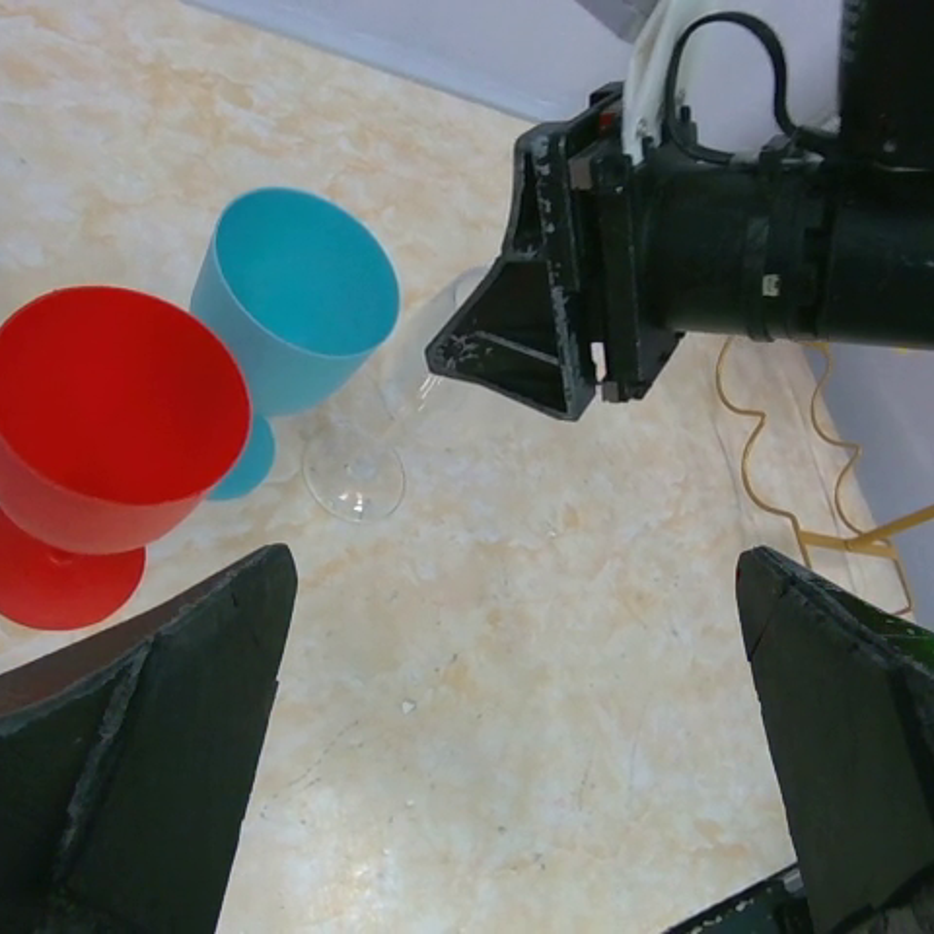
Which of the red disc or the red cup has the larger y coordinate if y increases downward in the image? the red disc
Taking the red disc as zero, is the gripper's sideways error toward the camera's right or left? right
